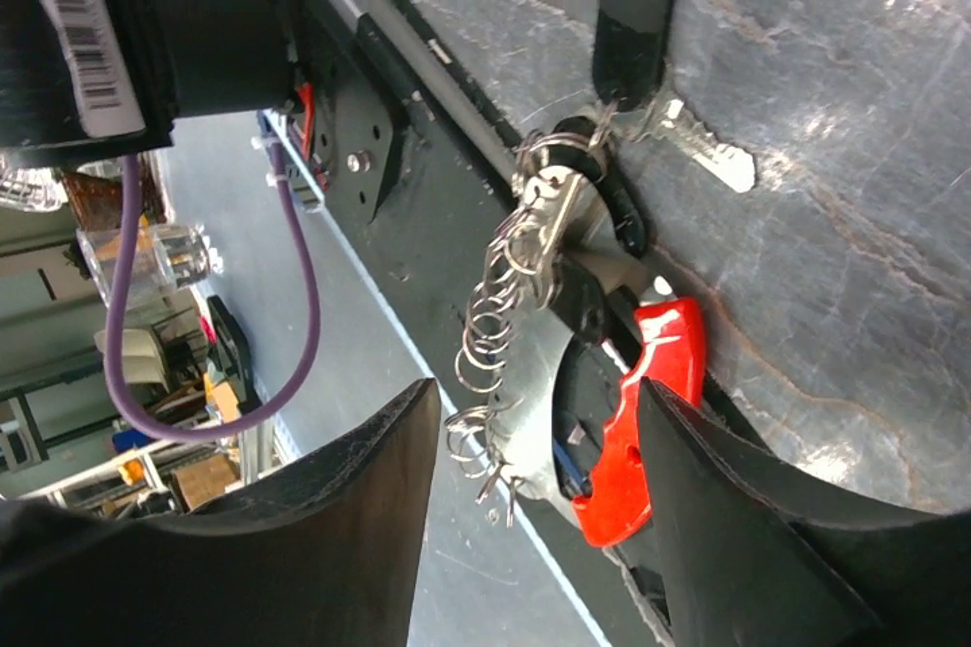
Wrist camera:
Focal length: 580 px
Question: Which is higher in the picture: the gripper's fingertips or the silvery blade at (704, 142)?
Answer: The silvery blade at (704, 142).

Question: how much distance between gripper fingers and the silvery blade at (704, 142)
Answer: 3.0 inches.

